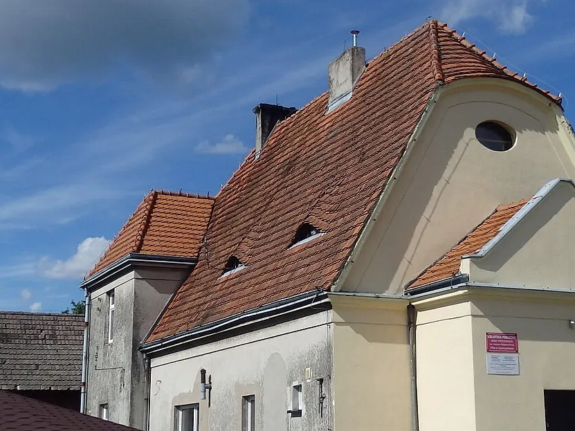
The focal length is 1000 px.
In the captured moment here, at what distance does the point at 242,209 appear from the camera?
84.2 ft

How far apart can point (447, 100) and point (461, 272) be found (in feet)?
13.1

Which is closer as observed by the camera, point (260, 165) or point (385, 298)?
point (385, 298)

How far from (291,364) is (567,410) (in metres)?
5.33

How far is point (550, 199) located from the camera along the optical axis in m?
17.5

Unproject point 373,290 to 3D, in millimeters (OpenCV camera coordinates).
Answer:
(1538, 1337, 17792)

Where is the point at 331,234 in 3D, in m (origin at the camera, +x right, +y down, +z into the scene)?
(0.84, 0.36, 18.95)

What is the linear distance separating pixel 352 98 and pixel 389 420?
8.50 meters

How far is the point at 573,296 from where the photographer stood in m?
17.3

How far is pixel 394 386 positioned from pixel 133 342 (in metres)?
10.1

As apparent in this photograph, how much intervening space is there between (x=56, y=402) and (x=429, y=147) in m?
20.6

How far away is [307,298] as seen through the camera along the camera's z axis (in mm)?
17851

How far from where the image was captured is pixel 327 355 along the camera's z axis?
1745 centimetres

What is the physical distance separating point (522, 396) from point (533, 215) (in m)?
3.10

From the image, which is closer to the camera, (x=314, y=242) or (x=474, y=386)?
(x=474, y=386)

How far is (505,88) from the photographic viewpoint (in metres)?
19.7

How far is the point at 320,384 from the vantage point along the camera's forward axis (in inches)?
694

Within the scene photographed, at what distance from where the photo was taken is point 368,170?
63.3 feet

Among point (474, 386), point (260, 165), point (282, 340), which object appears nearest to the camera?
point (474, 386)

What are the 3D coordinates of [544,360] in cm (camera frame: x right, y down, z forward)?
(438, 246, 1696)

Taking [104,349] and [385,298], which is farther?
[104,349]

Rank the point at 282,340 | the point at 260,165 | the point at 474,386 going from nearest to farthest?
the point at 474,386 → the point at 282,340 → the point at 260,165

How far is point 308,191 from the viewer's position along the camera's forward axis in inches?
857
